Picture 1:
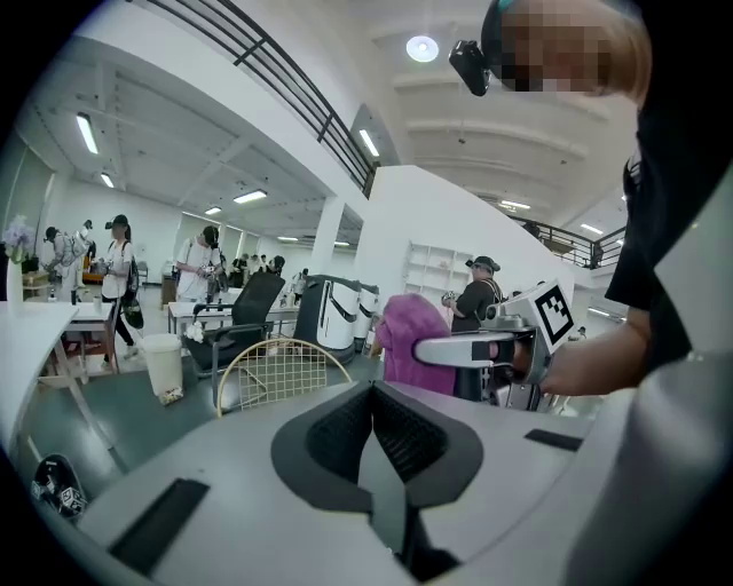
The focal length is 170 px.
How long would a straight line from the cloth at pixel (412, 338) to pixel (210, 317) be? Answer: 2.03 m
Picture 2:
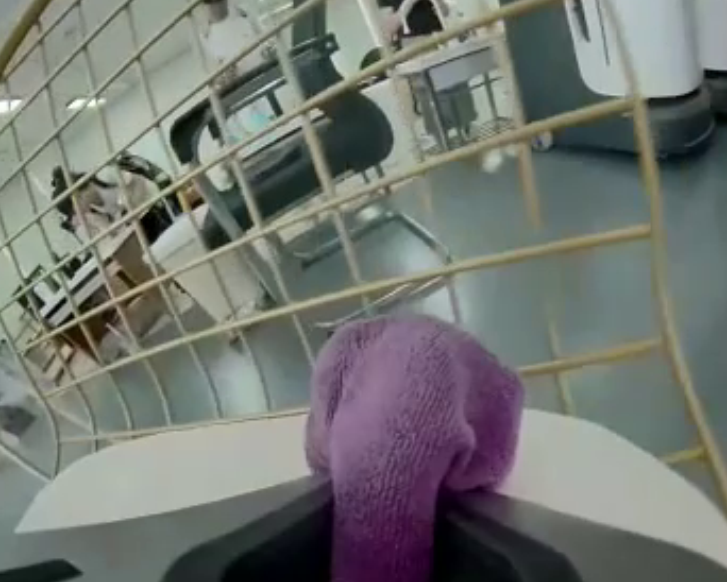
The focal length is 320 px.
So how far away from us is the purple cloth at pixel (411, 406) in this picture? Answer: 0.08 m
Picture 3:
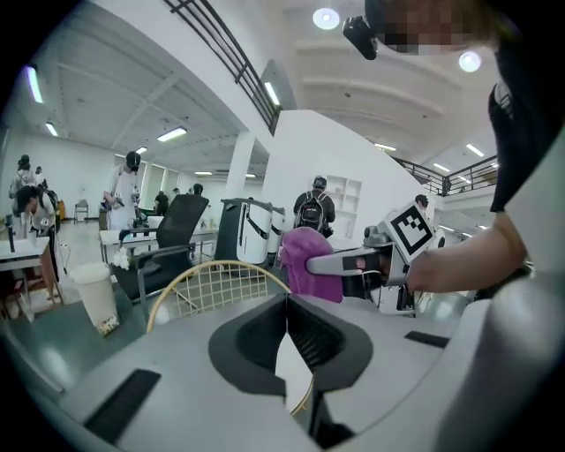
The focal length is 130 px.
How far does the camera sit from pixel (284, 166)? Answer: 2.78 m
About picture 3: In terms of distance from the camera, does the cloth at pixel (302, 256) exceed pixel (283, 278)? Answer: no
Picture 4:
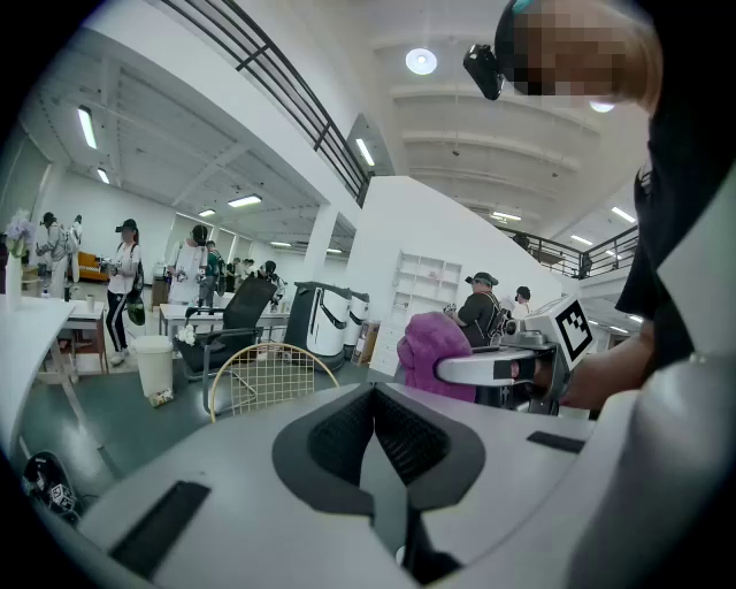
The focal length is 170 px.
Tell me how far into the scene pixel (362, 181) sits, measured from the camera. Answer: 3.49 m
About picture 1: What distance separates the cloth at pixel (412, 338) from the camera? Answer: 0.19 m
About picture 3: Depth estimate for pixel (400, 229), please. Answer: 0.14 m
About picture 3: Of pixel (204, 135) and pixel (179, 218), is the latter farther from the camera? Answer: no
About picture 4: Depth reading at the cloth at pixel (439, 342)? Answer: 0.18 m
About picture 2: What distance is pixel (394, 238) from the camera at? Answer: 1.17 m
